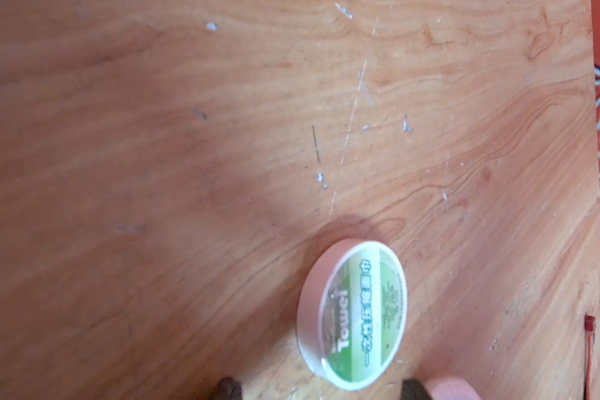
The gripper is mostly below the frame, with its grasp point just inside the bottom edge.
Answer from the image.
left or right to line up w/ the round green-and-white tin at x=353, y=315? Answer: Right
